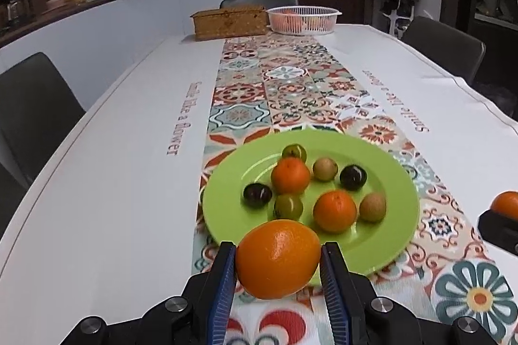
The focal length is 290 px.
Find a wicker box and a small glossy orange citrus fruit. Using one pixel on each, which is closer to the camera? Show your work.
Wicker box: pixel (240, 20), depth ≈ 89.9 cm
Small glossy orange citrus fruit: pixel (277, 256), depth ≈ 10.5 cm
Comparison: 10.5 < 89.9
Answer: small glossy orange citrus fruit
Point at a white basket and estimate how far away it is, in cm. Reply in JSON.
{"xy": [288, 20], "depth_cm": 89.5}
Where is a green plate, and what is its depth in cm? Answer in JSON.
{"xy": [370, 246], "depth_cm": 24.2}
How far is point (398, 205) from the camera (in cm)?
27.5
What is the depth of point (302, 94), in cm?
52.2
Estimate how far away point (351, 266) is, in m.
0.22
